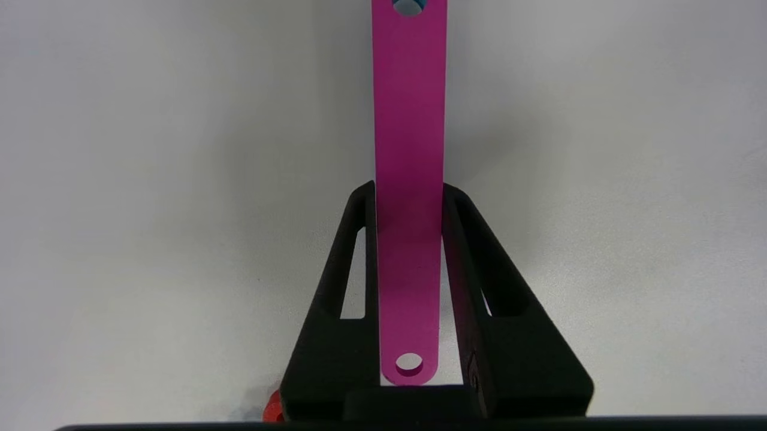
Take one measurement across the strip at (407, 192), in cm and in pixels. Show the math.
True size ≈ 1.9 cm
Edges: (376, 192), (443, 192)
Size in the image = 443 - 376 = 67 px
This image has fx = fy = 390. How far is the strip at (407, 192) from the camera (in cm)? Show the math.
Depth = focal length · true size / size in the image = 390 · 1.9 / 67 = 11.1 cm
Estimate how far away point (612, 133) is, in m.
0.125
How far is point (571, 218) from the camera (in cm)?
13.3
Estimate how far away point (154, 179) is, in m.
0.135
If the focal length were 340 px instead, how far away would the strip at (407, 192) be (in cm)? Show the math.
Depth = focal length · true size / size in the image = 340 · 1.9 / 67 = 9.6 cm
